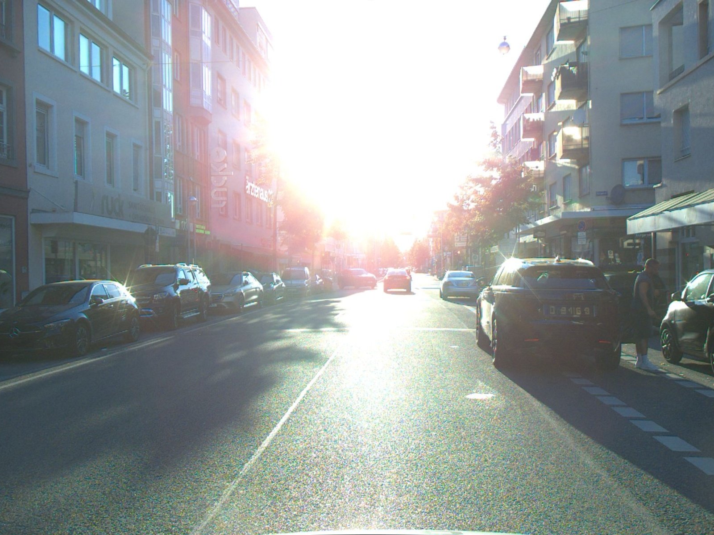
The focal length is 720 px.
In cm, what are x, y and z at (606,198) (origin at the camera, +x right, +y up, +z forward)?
(1223, 325, 3511)

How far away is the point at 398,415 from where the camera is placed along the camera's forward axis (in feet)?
24.6

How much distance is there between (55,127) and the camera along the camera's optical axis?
22.2 m

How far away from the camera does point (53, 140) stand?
22205 millimetres

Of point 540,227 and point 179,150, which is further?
point 540,227

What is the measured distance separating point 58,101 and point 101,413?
55.8 ft

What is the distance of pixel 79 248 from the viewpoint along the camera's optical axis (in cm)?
2344

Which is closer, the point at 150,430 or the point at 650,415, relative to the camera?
the point at 150,430

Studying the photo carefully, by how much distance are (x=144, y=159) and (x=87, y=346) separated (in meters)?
16.6

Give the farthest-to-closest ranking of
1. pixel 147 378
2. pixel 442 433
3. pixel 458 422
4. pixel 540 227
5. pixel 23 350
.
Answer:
pixel 540 227 → pixel 23 350 → pixel 147 378 → pixel 458 422 → pixel 442 433

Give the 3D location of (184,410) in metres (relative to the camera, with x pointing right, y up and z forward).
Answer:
(-1.91, -1.50, 8.00)

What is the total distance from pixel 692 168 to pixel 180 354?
58.0ft

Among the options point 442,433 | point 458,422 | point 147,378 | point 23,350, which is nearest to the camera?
point 442,433

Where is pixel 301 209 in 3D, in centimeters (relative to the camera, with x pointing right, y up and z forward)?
(-301, 301, 3930)

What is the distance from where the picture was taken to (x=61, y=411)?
8.22 metres

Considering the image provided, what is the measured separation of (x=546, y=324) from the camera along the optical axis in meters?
10.6

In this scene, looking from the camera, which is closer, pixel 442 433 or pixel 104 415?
pixel 442 433

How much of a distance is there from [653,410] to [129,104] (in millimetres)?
24680

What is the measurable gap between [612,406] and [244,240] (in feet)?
132

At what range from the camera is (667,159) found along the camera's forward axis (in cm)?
2533

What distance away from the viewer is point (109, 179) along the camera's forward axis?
27.1 metres

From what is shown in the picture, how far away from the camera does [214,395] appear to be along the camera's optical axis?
29.2 ft

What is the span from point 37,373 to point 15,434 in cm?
497
